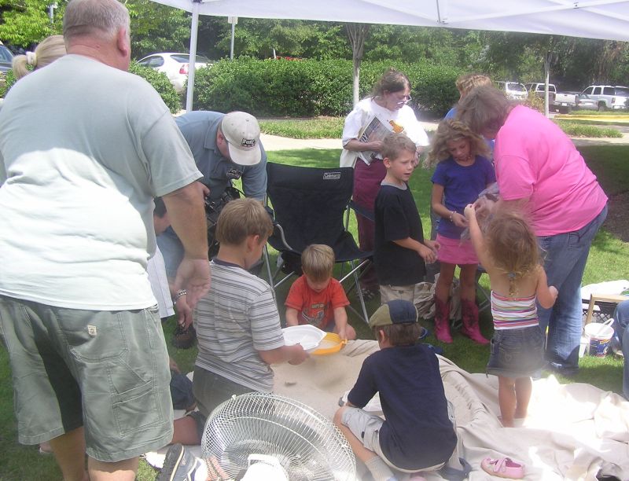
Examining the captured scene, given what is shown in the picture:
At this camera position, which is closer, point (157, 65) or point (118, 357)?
point (118, 357)

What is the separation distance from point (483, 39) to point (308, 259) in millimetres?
21308

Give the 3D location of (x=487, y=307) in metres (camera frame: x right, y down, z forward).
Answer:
(1.30, 0.51, 4.59)

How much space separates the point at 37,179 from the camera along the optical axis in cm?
178

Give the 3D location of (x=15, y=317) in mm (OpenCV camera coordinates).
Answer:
(-888, 230, 1812)

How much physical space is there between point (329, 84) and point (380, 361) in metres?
16.4

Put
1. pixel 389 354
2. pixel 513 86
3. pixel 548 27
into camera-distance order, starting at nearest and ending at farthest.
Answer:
pixel 389 354
pixel 548 27
pixel 513 86

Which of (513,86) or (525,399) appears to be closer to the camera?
(525,399)

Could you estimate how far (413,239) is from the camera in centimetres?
398

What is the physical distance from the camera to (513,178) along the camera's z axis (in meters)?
3.08

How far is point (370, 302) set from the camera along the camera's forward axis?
4.84 m

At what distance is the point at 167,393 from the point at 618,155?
1215cm

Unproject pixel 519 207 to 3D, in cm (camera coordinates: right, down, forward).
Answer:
(105, -17, 314)

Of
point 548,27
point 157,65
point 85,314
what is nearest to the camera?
point 85,314

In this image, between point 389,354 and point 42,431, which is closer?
point 42,431

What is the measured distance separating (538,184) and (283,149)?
8.73 m

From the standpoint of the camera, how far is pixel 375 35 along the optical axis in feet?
102

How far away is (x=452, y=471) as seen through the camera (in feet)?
8.93

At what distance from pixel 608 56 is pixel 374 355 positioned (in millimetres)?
41965

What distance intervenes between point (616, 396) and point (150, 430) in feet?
8.40

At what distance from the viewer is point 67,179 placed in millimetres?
1783

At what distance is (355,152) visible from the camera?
4961 mm

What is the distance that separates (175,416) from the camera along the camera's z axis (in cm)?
306
